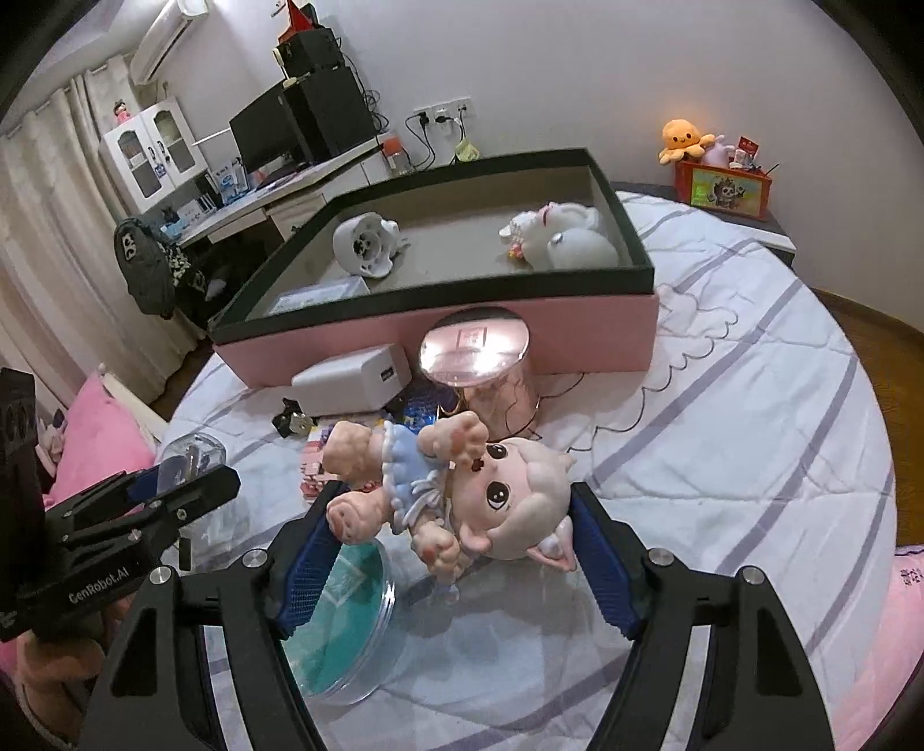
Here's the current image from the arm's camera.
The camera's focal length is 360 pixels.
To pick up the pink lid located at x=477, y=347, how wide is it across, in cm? approximately 4.4 centimeters
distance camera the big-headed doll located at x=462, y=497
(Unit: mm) approximately 94 millimeters
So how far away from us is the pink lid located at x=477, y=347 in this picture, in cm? approximately 13.6 centimeters
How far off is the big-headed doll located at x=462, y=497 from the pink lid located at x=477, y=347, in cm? approximately 6.3 centimeters
